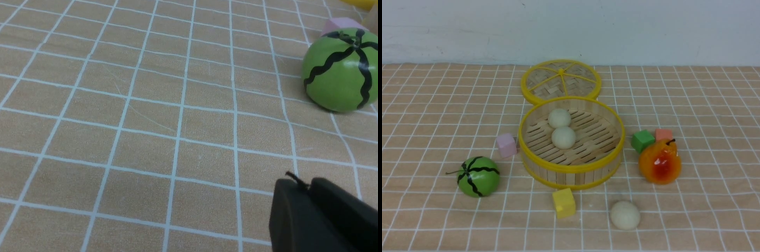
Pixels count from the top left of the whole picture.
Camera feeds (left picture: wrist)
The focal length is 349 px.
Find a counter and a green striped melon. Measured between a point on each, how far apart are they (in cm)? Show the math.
Counter: pixel (111, 108), depth: about 30.3 cm
Green striped melon: pixel (347, 69), depth: about 30.3 cm
Difference in the image plane: about 20.7 cm
Depth difference = 30.3 - 30.3 = 0.0 cm
Straight-line distance = sqrt(difference in the image plane^2 + depth difference^2) = sqrt(20.7^2 + 0.0^2) = 20.7 cm
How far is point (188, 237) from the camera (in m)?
0.229
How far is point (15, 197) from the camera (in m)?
0.232
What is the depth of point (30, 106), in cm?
29.1
